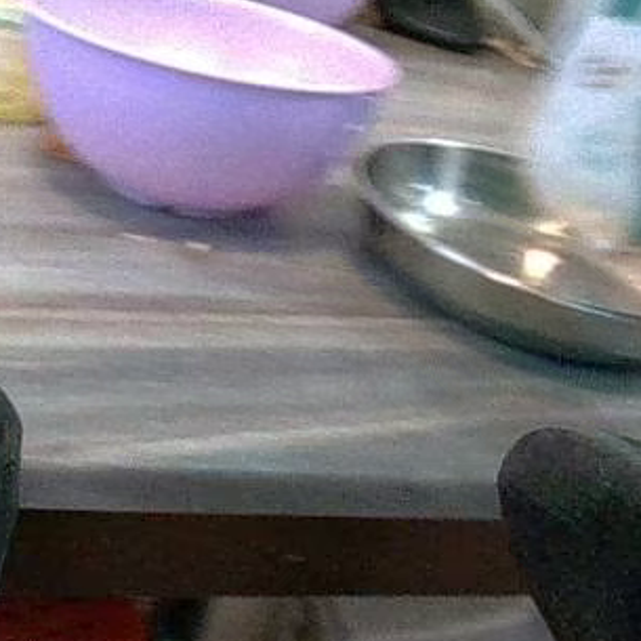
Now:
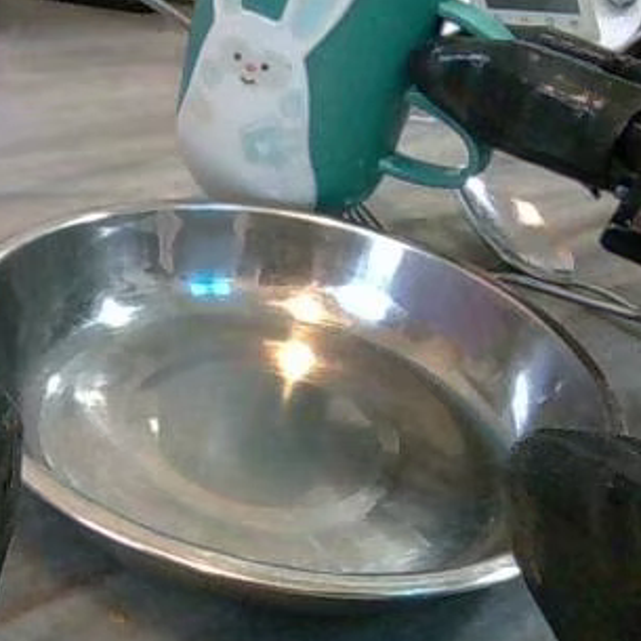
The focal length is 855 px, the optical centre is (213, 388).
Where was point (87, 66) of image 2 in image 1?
[416, 80]
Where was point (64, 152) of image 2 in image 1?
[397, 127]
